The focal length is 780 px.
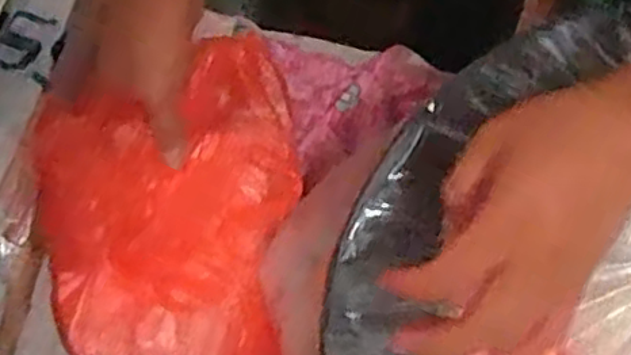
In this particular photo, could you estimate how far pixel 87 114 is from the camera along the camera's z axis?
20.40 inches

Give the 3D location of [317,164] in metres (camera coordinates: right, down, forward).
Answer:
(0.001, -0.010, 0.610)

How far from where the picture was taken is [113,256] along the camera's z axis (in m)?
0.551

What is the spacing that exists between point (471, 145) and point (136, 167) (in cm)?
26.3

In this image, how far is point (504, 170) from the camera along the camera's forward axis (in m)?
0.339

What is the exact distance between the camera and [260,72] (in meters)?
0.562

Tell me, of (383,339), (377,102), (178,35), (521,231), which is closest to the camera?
(521,231)

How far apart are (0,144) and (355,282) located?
254 mm

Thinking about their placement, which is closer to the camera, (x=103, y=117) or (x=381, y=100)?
(x=103, y=117)

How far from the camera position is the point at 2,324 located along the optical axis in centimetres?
48.8

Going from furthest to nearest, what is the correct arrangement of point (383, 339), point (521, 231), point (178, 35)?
point (178, 35) → point (383, 339) → point (521, 231)

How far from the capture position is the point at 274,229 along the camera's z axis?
1.796ft

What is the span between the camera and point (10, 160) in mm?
503

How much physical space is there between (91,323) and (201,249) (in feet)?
0.315

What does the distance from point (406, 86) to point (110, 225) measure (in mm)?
258

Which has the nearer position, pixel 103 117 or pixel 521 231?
pixel 521 231

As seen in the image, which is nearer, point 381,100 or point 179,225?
point 179,225

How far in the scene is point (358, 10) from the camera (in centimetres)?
100.2

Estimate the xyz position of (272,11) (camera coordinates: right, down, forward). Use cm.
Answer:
(-5.6, -21.6, 102.2)

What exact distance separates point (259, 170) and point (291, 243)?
56 mm

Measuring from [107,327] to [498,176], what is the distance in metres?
0.329

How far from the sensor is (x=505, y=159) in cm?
34.1

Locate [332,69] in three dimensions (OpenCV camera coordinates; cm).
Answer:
(1.4, -8.9, 65.0)
